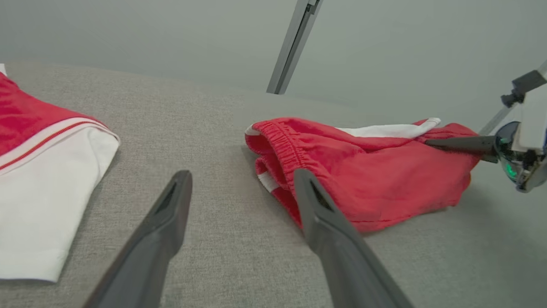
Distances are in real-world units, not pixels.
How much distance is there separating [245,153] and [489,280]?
27.3 centimetres

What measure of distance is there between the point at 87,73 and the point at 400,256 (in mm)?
417

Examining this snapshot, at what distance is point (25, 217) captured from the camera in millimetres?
140

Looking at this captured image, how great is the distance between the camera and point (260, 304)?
0.167 metres

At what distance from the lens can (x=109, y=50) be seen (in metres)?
0.557

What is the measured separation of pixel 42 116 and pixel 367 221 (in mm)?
277

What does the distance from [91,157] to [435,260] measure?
1.025ft

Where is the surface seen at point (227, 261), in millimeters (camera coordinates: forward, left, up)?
(179, 32, -76)

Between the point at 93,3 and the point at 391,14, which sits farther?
the point at 391,14

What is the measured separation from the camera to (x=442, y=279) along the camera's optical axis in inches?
9.37

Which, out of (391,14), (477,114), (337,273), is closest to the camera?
(337,273)

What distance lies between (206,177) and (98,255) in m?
0.103

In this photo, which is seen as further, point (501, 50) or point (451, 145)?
point (501, 50)

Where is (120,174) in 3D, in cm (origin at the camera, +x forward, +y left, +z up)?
(20.1, 12.5, -1.7)

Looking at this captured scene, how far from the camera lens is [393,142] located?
330mm

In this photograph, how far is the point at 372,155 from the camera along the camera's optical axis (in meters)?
0.285

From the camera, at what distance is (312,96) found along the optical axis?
838 millimetres

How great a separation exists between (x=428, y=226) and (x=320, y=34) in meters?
0.588

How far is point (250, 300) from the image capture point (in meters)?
0.166

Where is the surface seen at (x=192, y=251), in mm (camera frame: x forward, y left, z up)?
(175, 56, -68)

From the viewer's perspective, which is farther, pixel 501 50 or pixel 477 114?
pixel 477 114

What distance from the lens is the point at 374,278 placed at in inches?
2.42

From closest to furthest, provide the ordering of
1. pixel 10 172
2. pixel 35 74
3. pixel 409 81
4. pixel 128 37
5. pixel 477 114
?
pixel 10 172, pixel 35 74, pixel 128 37, pixel 409 81, pixel 477 114
